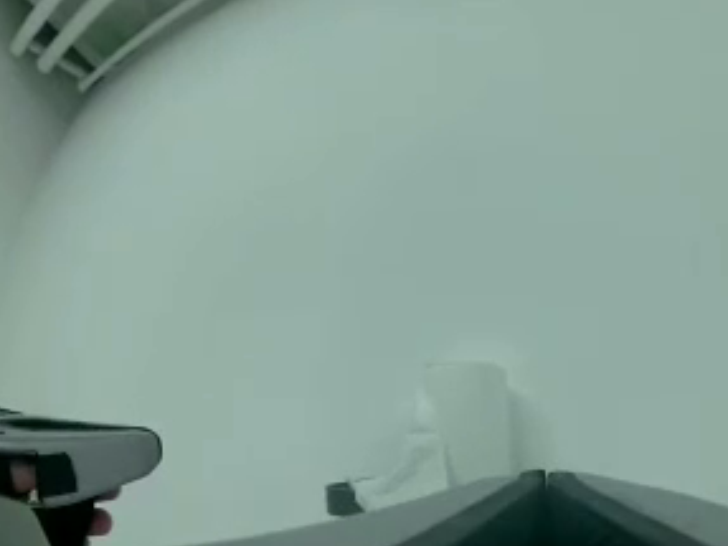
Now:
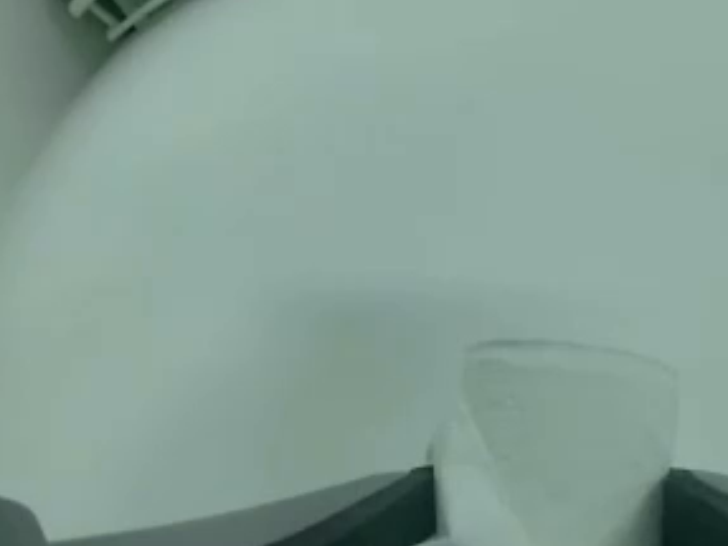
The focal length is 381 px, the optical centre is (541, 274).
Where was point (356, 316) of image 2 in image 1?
[381, 314]
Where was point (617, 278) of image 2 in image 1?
[520, 277]
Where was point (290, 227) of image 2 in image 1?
[325, 265]
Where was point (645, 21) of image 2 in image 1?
[543, 88]
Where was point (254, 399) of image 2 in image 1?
[325, 372]
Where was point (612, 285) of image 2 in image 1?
[517, 281]
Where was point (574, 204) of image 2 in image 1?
[495, 236]
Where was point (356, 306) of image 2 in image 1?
[379, 309]
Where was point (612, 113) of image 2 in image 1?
[517, 171]
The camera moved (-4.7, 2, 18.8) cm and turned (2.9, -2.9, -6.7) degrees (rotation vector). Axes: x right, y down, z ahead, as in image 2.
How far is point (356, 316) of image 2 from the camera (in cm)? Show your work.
In image 1: (381, 314)
Lens distortion: too large to triangulate
Depth ≈ 22.9 cm
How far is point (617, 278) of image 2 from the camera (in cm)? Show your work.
In image 1: (520, 277)
Lens distortion: small
Corrected for the turn = (520, 277) rotated by (-2.9, 2.9, 6.7) degrees = (538, 295)
Parallax in x = 538 - 617 = -79 px
Pixels from centre = 538 - 541 = -3 px
Depth = (focal length × move right - pixels from centre × move ahead) / parallax = (381 × (-4.7) - (-3) × 18.8) / (-79) = (-1790.7 - (-56.4)) / (-79) = -1734.3 / (-79) = 22.0 cm
